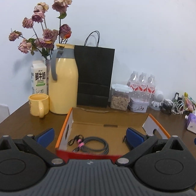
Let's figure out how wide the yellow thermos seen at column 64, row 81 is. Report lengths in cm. About 13 centimetres.
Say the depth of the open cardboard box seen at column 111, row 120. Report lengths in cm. About 44 centimetres.
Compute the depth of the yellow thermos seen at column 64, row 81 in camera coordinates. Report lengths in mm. About 453 millimetres.
